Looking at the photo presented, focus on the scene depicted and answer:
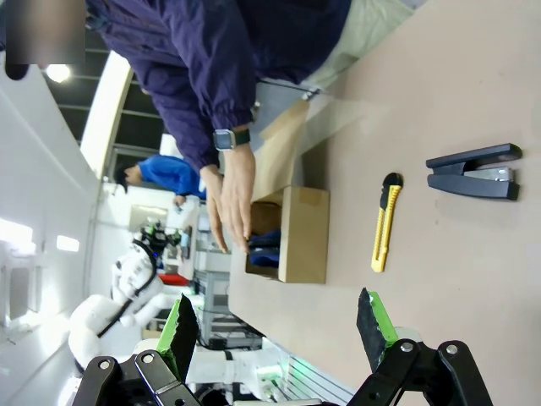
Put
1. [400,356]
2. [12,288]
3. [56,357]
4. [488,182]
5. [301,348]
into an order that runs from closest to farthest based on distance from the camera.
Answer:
[400,356], [488,182], [301,348], [12,288], [56,357]

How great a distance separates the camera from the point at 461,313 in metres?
0.288

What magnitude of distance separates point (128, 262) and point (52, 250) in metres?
3.061

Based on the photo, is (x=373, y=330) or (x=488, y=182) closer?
(x=373, y=330)

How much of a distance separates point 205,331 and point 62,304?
2.742 metres

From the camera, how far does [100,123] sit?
5.773m

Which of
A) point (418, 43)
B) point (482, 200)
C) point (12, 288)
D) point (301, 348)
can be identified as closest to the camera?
point (482, 200)

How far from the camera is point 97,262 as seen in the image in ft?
17.803

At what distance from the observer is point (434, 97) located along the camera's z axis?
360mm

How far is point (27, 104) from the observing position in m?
2.016

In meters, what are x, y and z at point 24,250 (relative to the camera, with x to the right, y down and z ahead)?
(-2.432, 0.398, 2.324)

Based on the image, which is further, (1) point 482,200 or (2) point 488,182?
(1) point 482,200

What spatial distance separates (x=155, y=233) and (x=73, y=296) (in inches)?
170.97

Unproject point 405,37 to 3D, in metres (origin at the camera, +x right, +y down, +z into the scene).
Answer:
(0.219, -0.281, 0.413)

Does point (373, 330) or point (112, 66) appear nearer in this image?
point (373, 330)

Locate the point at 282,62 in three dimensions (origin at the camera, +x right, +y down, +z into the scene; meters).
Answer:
(0.028, -0.340, 0.652)

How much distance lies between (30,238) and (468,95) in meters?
3.529

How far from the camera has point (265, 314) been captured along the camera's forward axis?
2.707ft

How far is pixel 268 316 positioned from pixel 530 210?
2.297 feet

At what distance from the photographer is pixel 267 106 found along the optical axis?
12.057ft

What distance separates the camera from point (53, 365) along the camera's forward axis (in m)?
2.850

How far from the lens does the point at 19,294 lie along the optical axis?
2164mm

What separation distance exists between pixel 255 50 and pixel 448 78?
1.402 ft
